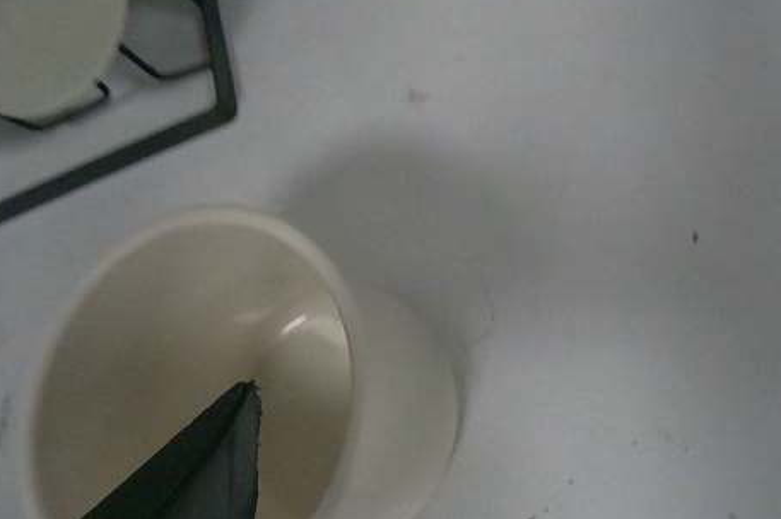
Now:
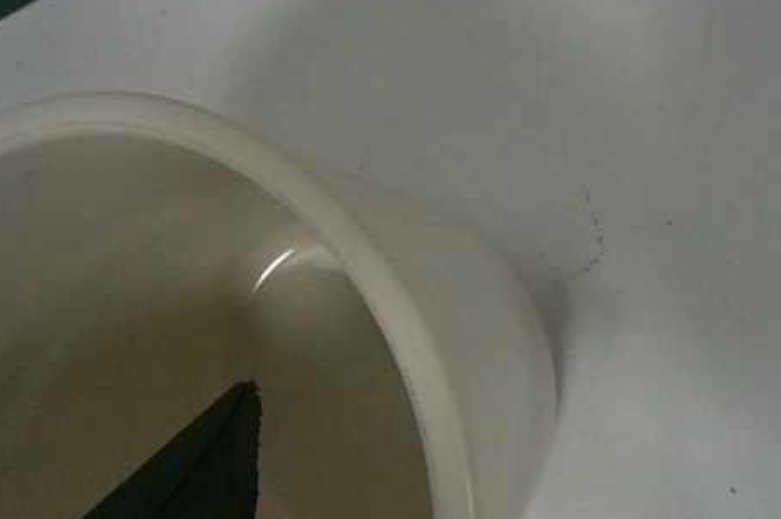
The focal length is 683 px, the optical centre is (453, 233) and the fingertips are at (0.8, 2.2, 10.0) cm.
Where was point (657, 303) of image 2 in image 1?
[525, 358]
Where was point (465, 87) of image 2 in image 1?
[417, 223]
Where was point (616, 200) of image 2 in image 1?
[504, 293]
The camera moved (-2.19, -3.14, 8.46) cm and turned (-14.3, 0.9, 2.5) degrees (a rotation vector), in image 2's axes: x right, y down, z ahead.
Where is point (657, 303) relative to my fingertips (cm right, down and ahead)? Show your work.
In image 1: (525, 358)
Lens distortion: small
Corrected for the turn = (525, 358) rotated by (14.3, -0.9, -2.5) degrees = (515, 183)
Disparity in x = 515 - 657 = -142 px
Pixels from centre = 515 - 453 = 62 px
Depth = (focal length · move right - pixels from centre · move ahead) / disparity = (683 · (-2.19) - 62 · 8.46) / (-142) = (-1495.77 - 524.52) / (-142) = -2020.29 / (-142) = 14.2 cm
Right of the camera = (x - centre x) · depth / focal length = (657 - 453) · 14.2 / 683 = 4.2 cm
Down from the camera = (y - centre y) · depth / focal length = (303 - 233) · 14.2 / 683 = 1.5 cm
Offset = (right, down, depth) - fingertips = (4.2, 1.5, 14.2) - (0.8, 2.2, 10.0) = (3.4, -0.7, 4.2) cm
Between the fingers? no
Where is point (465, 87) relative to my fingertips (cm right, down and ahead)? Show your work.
In image 1: (417, 223)
Lens distortion: small
Corrected for the turn = (417, 223) rotated by (14.3, -0.9, -2.5) degrees = (400, 50)
Disparity in x = 400 - 465 = -65 px
Pixels from centre = 400 - 453 = -53 px
Depth = (focal length · move right - pixels from centre · move ahead) / disparity = (683 · (-2.19) - (-53) · 8.46) / (-65) = (-1495.77 - (-448.38)) / (-65) = -1047.39 / (-65) = 16.1 cm
Right of the camera = (x - centre x) · depth / focal length = (465 - 453) · 16.1 / 683 = 0.3 cm
Down from the camera = (y - centre y) · depth / focal length = (87 - 233) · 16.1 / 683 = -3.4 cm
Offset = (right, down, depth) - fingertips = (0.3, -3.4, 16.1) - (0.8, 2.2, 10.0) = (-0.5, -5.6, 6.1) cm
Between the fingers? no
